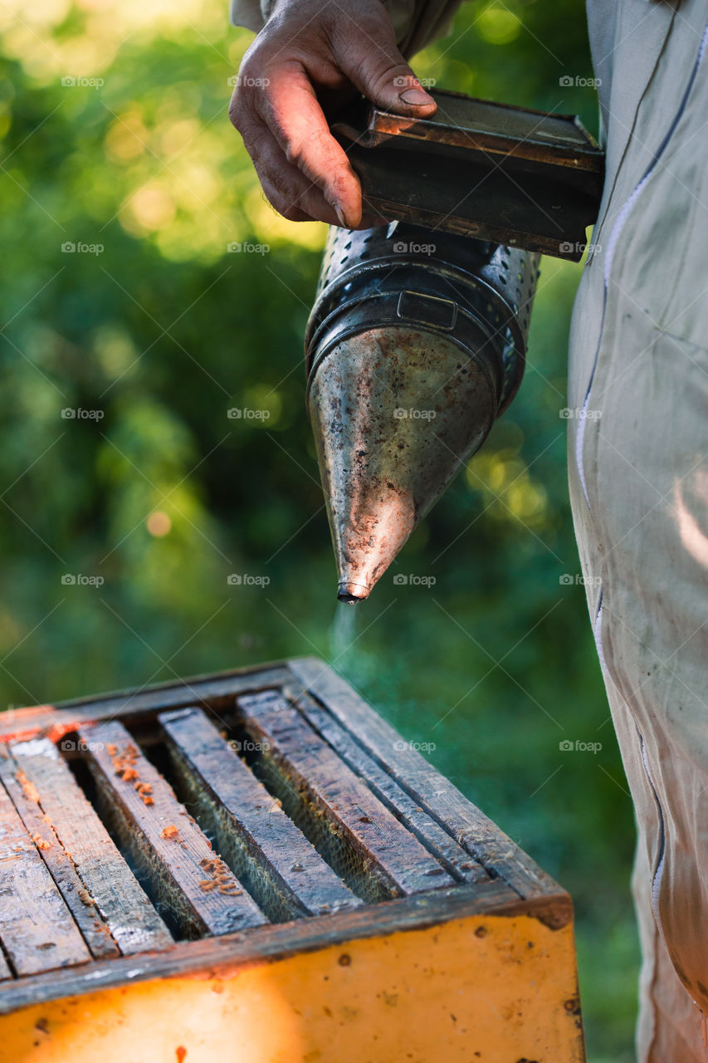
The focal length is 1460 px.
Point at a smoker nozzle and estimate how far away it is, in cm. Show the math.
Position in the image: (405, 378)
Opposite edges: (344, 600), (446, 234)
Size in the image = √((446 - 344)² + (600 - 234)²) = 380 px
Actual size ≈ 18.0 cm
Distance = focal length · actual size / size in the image = 1460 · 18.0 / 380 = 69.2 cm
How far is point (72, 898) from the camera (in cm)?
68.3
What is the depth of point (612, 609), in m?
0.668
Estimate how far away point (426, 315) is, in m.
0.678
